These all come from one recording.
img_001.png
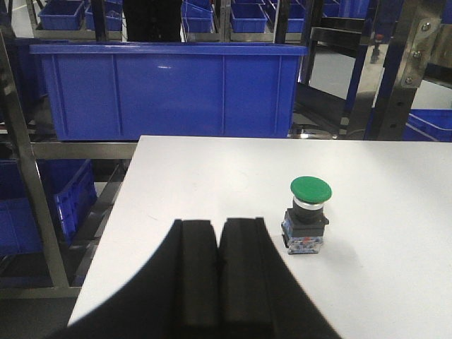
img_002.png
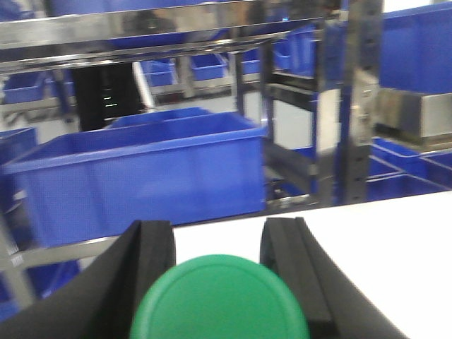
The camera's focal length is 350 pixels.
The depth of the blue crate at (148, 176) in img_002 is 0.635 m.
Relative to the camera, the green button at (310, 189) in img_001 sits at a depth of 0.317 m.
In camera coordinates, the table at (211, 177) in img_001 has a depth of 0.459 m.
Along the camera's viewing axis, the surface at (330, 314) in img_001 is 0.289 m out.
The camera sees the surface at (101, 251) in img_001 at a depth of 0.342 m.
